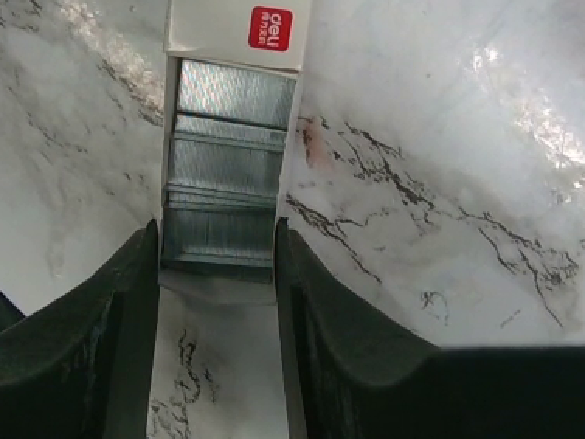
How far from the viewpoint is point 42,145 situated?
0.493 feet

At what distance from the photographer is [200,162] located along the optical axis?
0.14m

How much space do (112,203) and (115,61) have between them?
1.44 inches

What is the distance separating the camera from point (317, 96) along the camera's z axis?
0.14 m

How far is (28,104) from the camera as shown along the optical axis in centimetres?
14.7

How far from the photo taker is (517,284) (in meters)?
0.16

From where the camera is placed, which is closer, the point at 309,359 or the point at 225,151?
the point at 309,359

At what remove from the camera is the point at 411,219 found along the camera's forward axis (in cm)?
15.2

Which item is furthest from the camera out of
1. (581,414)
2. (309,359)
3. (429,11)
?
(429,11)

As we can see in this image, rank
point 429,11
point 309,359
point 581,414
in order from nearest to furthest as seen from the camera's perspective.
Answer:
point 581,414, point 309,359, point 429,11

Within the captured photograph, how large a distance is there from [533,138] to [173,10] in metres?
0.09

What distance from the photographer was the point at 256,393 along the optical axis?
6.67 inches

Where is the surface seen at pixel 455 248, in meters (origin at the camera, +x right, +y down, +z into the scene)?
(0.040, 0.007, 0.154)

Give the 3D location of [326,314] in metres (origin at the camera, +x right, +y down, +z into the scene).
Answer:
(0.005, 0.014, 0.094)

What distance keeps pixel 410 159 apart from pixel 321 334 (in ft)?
0.24

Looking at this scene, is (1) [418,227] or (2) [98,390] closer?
(2) [98,390]

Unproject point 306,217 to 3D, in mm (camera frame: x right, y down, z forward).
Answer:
(3, -1, 153)

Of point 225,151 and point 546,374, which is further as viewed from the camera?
point 225,151

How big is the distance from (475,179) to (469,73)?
2.5cm

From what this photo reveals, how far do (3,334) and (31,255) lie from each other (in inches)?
3.15

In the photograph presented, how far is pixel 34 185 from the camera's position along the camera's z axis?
0.504ft

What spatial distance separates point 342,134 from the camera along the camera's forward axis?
0.15 m
